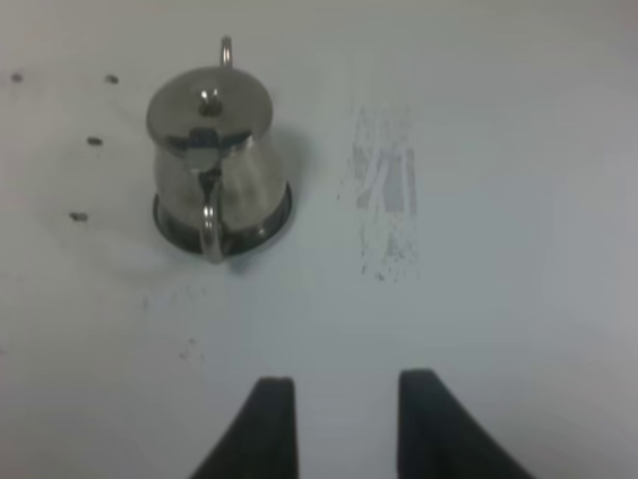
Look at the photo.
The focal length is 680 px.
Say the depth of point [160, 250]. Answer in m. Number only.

0.446

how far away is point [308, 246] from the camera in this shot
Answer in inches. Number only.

17.7

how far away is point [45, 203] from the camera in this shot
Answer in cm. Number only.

47.1

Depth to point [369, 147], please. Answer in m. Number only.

0.507

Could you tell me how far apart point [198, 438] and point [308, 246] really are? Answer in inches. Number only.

5.6

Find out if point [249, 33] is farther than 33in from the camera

Nope

